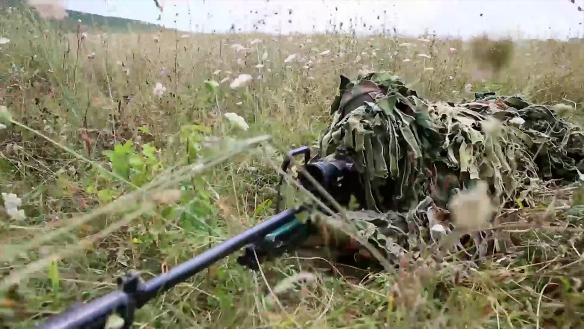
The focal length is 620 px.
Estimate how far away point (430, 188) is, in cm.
117.8
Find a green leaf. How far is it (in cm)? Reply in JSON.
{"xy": [54, 279], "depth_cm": 82.4}
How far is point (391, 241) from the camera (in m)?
1.04
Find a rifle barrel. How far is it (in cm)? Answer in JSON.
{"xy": [164, 281], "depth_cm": 71.9}
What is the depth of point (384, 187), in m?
1.19
